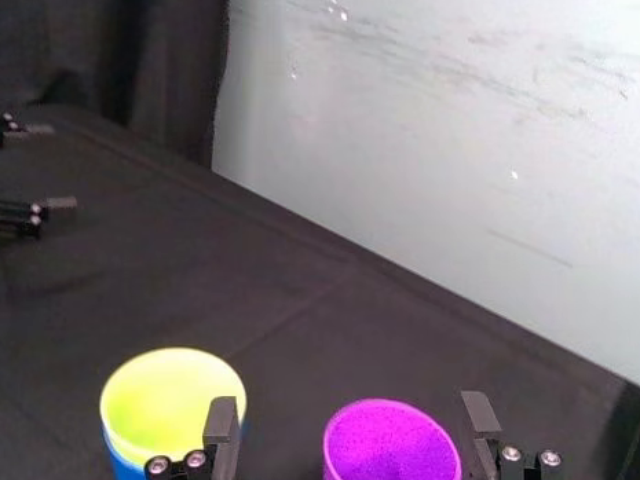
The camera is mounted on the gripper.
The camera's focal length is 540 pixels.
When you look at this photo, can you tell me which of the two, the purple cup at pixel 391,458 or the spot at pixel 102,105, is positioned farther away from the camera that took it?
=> spot at pixel 102,105
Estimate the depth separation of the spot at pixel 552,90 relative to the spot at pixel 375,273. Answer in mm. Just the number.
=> 122
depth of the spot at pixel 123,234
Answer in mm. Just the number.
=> 532
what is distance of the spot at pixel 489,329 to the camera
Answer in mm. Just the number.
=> 482
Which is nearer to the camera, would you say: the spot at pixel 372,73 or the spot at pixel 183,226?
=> spot at pixel 183,226
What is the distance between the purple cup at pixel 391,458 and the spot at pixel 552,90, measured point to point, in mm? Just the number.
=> 536
